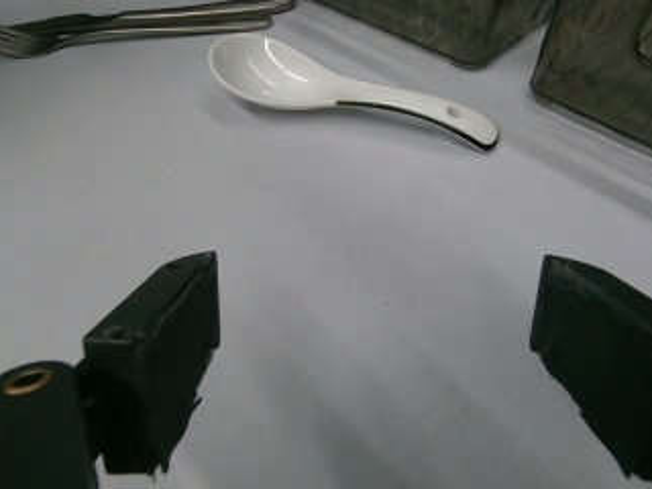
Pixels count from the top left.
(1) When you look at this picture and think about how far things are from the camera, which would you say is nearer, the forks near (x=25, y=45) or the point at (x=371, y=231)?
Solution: the point at (x=371, y=231)
